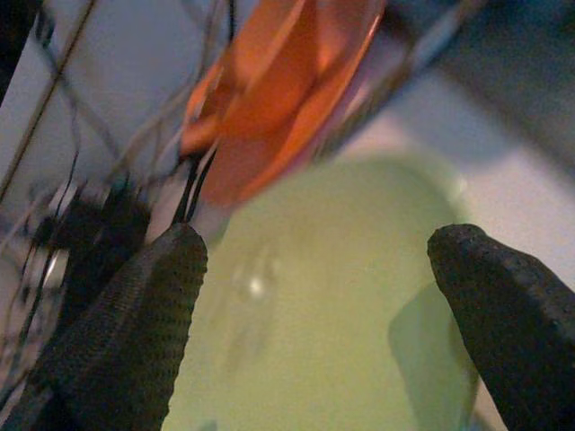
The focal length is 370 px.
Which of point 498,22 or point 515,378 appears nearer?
point 515,378

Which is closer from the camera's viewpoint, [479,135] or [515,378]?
[515,378]

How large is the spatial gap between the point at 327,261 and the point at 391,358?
65 mm

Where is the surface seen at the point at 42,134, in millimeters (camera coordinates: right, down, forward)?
(-345, -124, 509)

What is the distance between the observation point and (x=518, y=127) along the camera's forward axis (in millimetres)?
136

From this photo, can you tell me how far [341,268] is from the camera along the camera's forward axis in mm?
166

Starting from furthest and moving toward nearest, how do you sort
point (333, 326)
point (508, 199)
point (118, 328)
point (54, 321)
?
point (54, 321) > point (333, 326) > point (508, 199) > point (118, 328)

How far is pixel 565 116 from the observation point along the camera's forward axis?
12.4 cm

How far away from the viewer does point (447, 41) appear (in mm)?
193

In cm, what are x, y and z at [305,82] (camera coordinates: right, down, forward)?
(1.3, -10.9, 28.3)

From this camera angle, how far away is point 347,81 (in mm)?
247

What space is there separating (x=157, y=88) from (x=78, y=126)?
130 millimetres

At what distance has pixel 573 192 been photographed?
111 mm

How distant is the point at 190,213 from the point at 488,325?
1.168 ft

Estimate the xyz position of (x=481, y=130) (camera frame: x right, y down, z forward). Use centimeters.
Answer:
(7.9, -3.7, 14.8)

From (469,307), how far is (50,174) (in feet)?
2.072

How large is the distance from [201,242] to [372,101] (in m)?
0.162

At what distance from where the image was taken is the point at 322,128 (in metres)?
0.252

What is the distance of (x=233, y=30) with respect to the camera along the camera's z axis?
0.387m

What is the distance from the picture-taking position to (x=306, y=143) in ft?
0.851

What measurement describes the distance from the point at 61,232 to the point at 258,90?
15.41 inches

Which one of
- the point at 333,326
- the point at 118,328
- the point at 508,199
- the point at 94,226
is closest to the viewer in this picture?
the point at 118,328

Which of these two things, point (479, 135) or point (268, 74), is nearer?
point (479, 135)
